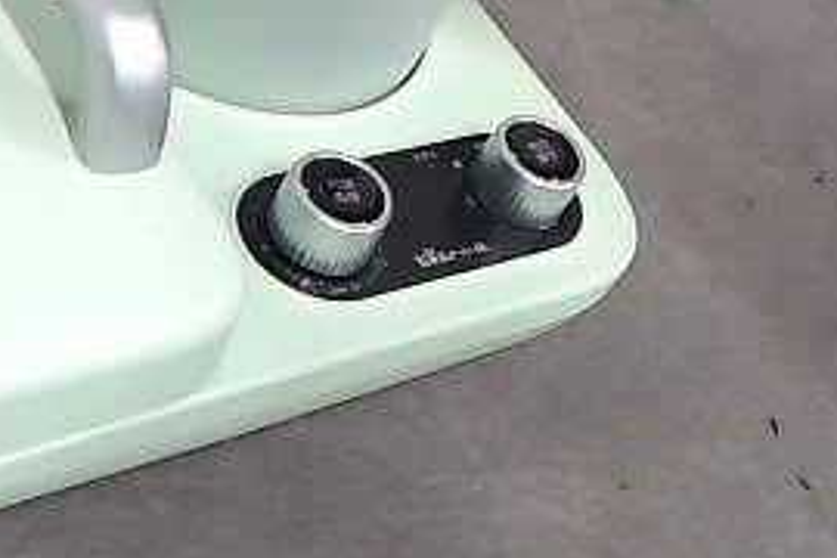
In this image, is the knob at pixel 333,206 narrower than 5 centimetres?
Yes.
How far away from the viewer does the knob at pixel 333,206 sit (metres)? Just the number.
0.413
